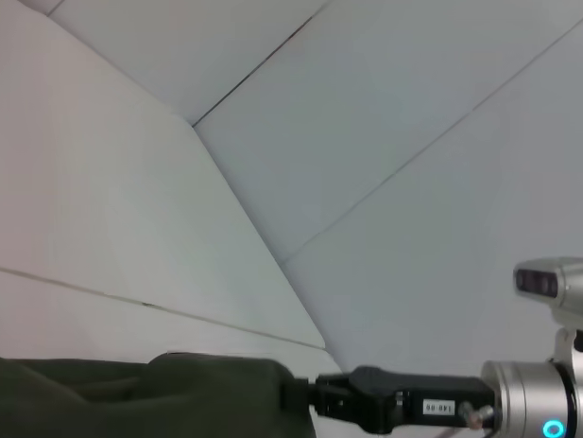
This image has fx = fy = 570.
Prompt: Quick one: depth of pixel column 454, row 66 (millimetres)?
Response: 1001

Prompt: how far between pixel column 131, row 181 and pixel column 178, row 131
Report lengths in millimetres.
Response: 370

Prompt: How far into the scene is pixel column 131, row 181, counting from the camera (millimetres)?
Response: 728

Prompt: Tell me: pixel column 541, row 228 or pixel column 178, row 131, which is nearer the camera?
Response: pixel column 541, row 228

